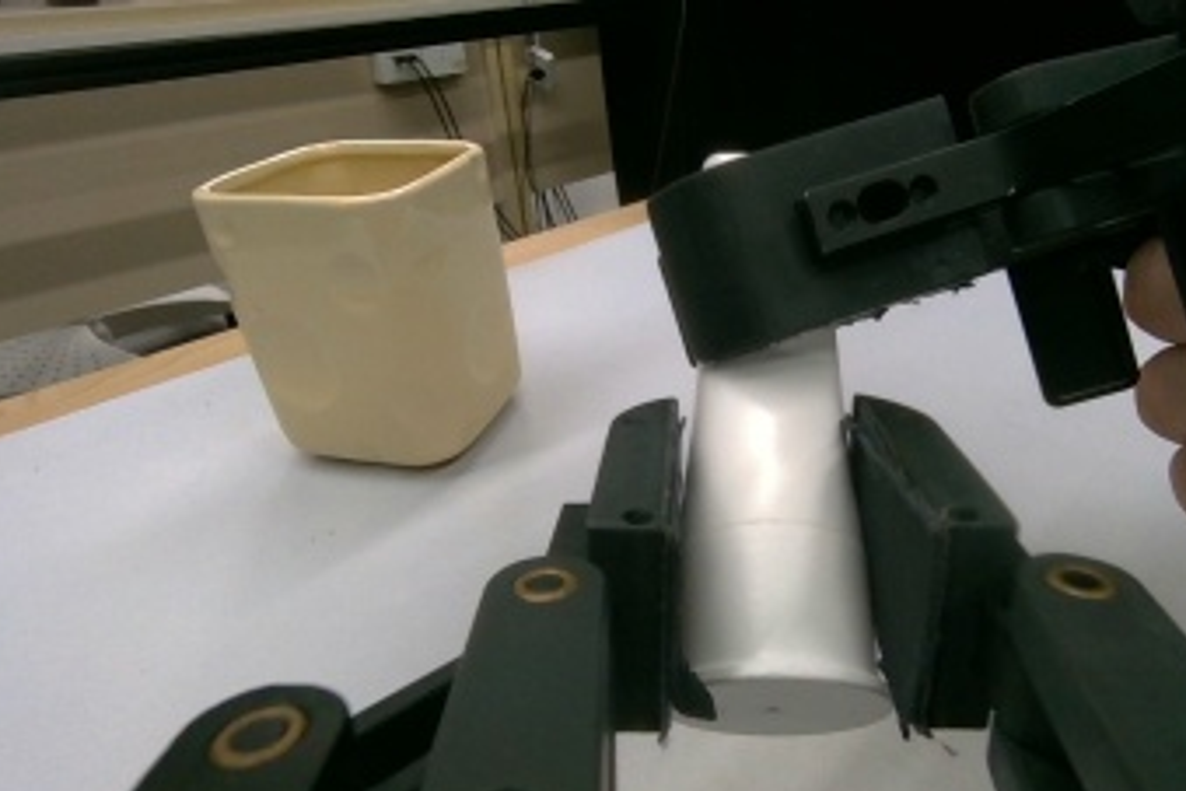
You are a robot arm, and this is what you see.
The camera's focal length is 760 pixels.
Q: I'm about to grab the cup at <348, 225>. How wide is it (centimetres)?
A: 9.7
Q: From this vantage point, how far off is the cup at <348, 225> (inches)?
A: 9.5
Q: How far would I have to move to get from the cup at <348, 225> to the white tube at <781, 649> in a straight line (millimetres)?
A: 221
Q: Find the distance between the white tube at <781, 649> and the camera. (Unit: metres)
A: 0.073
